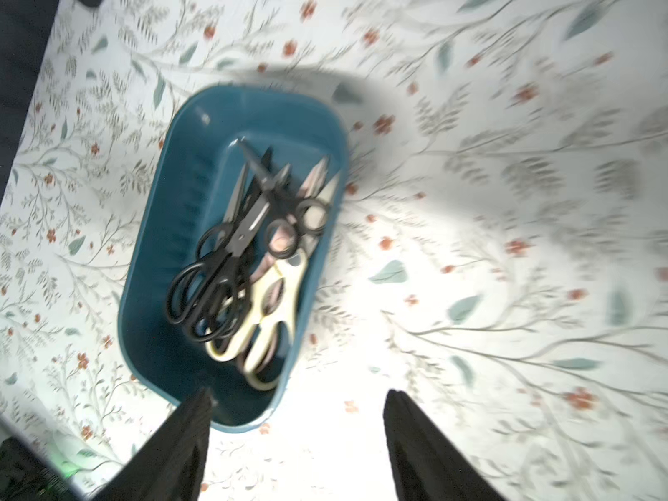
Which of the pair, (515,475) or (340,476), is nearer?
(515,475)

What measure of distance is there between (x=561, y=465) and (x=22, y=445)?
0.59 meters

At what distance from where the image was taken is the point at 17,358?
13.44 inches

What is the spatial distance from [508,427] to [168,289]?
30.8 cm

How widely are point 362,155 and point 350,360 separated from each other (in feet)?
0.57

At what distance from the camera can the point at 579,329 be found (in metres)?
0.23

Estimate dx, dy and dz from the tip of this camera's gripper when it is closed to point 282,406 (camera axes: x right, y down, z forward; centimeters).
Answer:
(-3.9, 8.9, 17.0)

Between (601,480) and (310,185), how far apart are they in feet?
0.96

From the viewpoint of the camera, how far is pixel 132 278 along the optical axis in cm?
22.4

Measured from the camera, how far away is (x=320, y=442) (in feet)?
0.84

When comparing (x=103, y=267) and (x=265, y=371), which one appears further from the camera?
(x=103, y=267)

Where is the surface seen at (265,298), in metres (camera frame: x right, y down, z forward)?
(-0.065, 0.041, 0.252)

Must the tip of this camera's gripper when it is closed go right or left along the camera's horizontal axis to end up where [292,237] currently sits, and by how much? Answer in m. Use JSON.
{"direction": "left", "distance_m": 0.028}

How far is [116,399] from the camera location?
0.30 metres

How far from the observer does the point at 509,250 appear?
0.24 metres

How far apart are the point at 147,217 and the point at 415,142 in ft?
0.78

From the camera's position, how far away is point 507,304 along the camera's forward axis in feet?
0.77

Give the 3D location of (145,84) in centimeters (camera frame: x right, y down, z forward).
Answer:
(-23.3, -19.2, 31.7)

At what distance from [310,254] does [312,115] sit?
0.11 meters

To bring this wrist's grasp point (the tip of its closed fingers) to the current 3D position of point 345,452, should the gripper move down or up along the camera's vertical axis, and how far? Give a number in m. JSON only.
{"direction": "down", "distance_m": 0.116}

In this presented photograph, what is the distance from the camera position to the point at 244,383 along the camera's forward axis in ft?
0.88

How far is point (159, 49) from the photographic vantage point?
0.32 metres

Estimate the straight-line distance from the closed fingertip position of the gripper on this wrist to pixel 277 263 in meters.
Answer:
0.17

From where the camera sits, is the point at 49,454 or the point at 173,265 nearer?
the point at 173,265

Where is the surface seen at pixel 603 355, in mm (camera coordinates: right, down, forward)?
(186, 68, 223)
